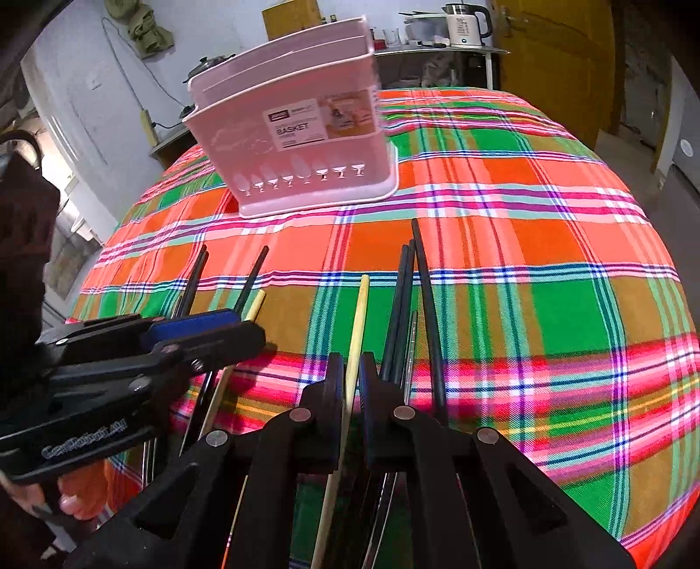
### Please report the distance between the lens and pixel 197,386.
That's 14.3 cm.

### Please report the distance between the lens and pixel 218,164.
That's 18.3 cm.

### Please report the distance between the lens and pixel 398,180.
That's 20.3 cm.

